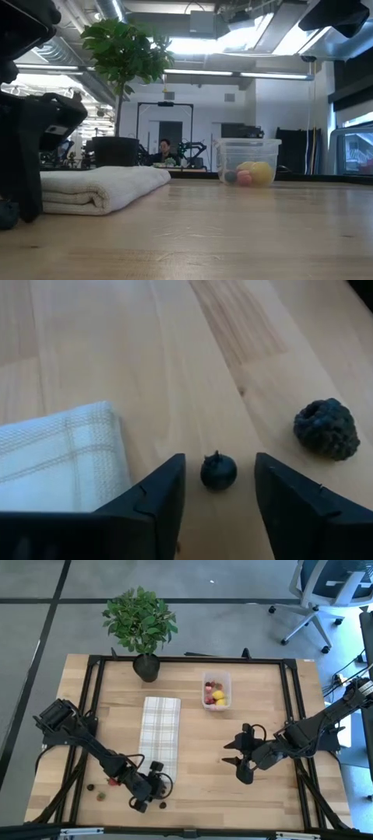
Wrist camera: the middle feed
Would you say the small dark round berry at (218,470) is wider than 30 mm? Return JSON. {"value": false}
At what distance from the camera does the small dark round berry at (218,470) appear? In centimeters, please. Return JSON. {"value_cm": 10}
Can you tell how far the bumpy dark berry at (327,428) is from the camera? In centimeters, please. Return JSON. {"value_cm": 10}
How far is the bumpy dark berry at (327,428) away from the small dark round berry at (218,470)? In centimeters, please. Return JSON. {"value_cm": 5}
